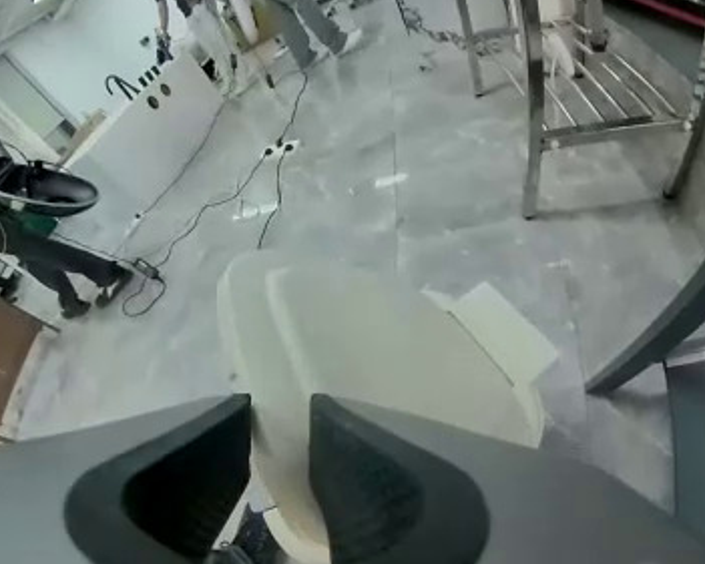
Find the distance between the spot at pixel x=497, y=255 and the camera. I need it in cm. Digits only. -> 75.6
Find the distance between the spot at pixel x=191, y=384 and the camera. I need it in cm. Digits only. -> 86.5
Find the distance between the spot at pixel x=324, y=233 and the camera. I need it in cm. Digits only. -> 99.9
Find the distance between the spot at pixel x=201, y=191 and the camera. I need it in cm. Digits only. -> 149.8
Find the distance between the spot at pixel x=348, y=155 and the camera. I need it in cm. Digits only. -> 117.5
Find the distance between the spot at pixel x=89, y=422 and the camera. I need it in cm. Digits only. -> 91.5
